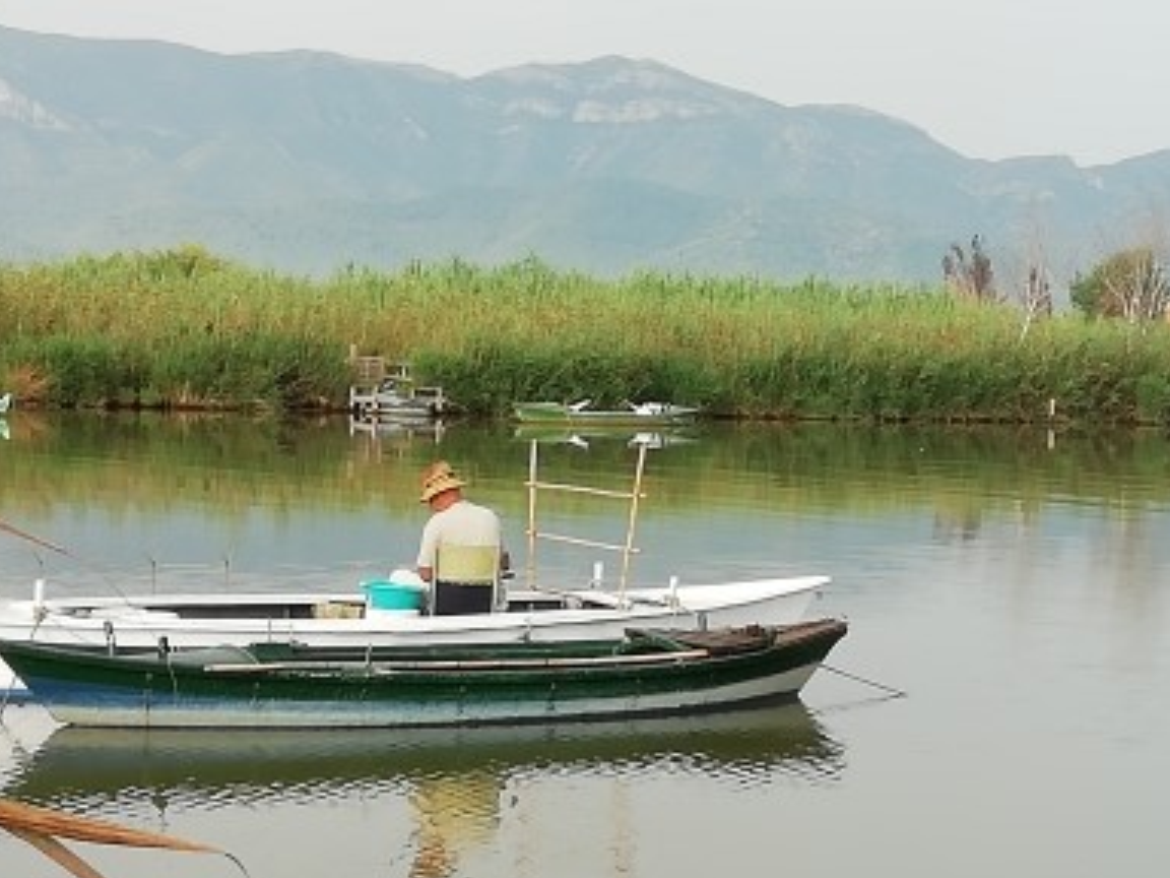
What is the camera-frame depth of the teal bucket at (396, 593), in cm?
1224.2
